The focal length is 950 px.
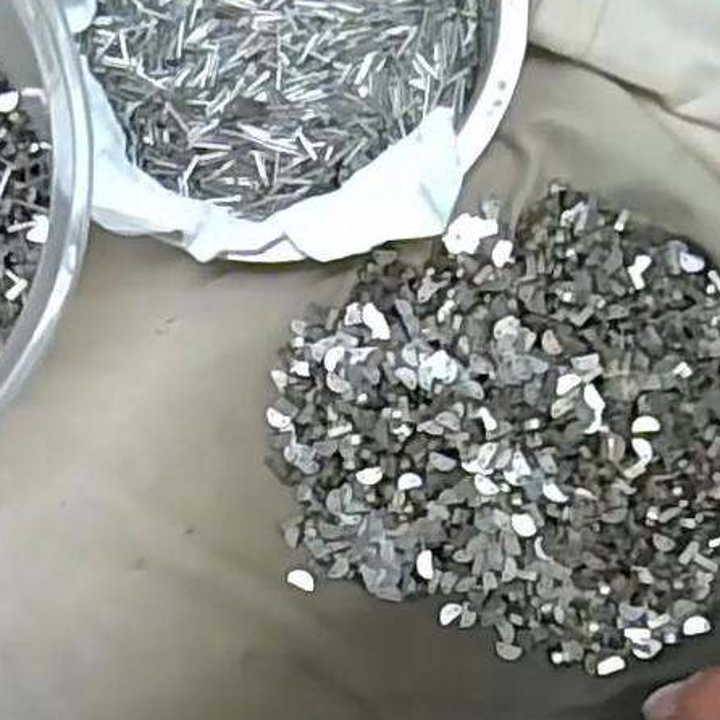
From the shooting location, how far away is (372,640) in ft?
0.779

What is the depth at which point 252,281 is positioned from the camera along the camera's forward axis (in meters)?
0.241

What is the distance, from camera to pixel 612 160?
0.785 feet

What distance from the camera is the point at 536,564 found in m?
0.240

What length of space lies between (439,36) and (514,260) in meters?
0.061

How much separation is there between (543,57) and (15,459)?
166mm

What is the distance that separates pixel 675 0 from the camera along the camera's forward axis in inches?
9.27

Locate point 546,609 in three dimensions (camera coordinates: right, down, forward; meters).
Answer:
(0.046, 0.062, 0.242)

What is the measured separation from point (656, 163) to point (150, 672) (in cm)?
17.6

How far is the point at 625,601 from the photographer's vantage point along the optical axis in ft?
0.800

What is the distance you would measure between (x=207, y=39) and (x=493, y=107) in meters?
0.074

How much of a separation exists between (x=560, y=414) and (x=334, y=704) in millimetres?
90

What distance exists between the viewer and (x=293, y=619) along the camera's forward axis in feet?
0.775

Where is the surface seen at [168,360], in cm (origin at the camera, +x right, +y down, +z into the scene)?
(-4.8, 0.0, 23.7)

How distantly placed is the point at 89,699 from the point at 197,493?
57mm

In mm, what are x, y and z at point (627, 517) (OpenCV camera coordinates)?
(66, 39, 240)

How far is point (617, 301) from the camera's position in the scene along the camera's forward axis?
0.240 meters

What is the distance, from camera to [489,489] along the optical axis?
0.777 feet
